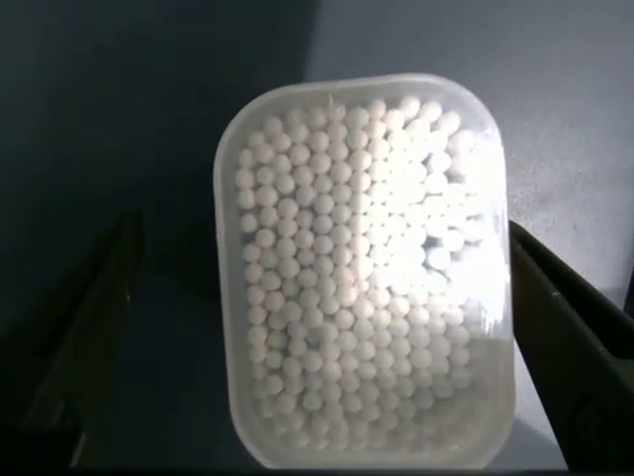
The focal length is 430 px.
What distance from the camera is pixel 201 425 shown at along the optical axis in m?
0.185

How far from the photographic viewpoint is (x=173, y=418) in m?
0.184

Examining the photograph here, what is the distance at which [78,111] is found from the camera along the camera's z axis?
0.171 meters

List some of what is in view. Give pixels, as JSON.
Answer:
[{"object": "box", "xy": [367, 265]}]

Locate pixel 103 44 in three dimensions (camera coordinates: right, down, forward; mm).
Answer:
(-85, -77, 167)

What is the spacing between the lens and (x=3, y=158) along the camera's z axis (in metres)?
0.173

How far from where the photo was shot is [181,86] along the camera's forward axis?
0.555 feet

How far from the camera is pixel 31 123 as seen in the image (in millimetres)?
171

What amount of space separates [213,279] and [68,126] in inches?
3.44

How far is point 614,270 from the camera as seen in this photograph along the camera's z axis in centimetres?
18.7

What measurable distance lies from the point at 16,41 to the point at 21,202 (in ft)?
0.215

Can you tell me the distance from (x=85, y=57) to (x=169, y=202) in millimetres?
67

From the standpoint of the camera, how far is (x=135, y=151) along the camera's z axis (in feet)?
0.568

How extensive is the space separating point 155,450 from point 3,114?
158mm

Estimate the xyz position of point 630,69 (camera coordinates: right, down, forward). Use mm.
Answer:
(119, -65, 178)
